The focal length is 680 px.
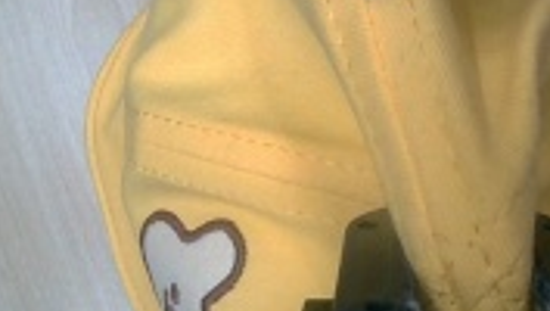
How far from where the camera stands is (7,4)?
319mm

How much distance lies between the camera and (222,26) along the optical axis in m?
0.128

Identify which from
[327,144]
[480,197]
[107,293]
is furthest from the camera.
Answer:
[107,293]

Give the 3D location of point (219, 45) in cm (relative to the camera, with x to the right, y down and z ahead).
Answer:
(-0.9, -2.0, 12.9)

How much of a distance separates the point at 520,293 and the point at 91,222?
242 mm

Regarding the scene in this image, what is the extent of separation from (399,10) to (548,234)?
43 mm

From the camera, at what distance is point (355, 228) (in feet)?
0.338

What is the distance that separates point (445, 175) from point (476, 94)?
12 millimetres

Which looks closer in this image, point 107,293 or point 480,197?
point 480,197

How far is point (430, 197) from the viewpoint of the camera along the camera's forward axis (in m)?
0.083

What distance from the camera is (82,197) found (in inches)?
11.86

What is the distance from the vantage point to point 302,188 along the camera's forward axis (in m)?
0.121

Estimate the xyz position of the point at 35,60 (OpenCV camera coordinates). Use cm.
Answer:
(-9.9, -3.9, 31.4)

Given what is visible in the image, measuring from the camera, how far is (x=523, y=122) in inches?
3.46

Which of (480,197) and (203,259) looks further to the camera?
(203,259)

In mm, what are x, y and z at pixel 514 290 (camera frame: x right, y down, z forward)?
(31, 17, 82)

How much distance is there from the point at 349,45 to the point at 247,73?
4.2 centimetres

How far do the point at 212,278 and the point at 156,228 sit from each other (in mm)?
20

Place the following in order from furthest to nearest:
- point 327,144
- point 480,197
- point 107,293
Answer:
point 107,293 → point 327,144 → point 480,197

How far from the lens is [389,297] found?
7.8 cm

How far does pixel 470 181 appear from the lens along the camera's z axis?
3.25 inches

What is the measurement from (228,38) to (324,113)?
2.4cm

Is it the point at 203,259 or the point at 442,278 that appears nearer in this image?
the point at 442,278
